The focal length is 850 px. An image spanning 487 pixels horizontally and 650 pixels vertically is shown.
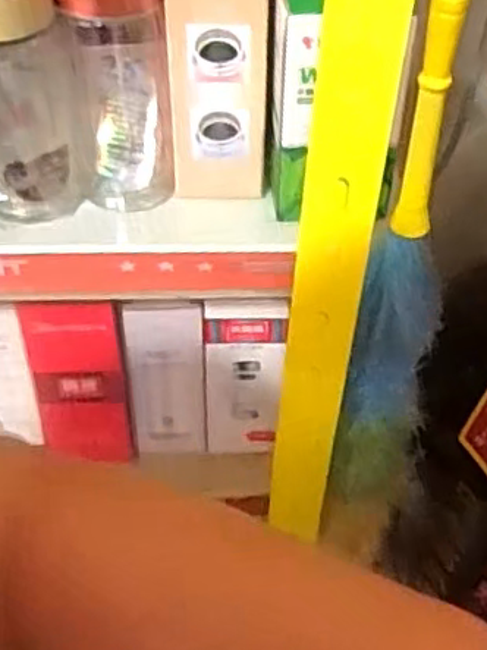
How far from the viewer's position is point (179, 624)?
30.2 centimetres

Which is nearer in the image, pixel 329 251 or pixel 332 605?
pixel 332 605

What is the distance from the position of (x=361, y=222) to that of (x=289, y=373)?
0.12 m

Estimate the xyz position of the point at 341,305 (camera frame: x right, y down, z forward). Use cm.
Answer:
(5.7, -1.1, 49.5)

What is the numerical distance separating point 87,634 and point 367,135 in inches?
10.01

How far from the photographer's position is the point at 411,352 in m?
0.51

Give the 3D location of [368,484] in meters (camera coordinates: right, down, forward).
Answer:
(0.091, 0.115, 0.614)

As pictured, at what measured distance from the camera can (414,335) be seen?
1.643ft

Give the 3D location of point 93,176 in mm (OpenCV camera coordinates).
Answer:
(-105, -104, 600)

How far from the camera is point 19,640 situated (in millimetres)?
312

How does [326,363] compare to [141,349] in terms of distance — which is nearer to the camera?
[326,363]

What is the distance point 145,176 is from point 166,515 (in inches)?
12.99

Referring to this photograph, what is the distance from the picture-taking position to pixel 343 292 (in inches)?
19.18

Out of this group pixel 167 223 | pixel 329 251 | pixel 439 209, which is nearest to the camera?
pixel 329 251

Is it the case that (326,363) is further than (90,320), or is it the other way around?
(90,320)

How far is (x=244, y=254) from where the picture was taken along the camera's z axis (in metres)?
0.55

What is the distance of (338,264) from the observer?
47.6 cm

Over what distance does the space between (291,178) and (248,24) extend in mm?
100

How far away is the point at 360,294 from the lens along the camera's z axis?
491mm

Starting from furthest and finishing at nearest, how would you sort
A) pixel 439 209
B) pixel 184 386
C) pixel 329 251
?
1. pixel 439 209
2. pixel 184 386
3. pixel 329 251

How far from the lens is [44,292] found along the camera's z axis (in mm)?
560

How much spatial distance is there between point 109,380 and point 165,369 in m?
0.05

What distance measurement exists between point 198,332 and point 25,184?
20.3 cm
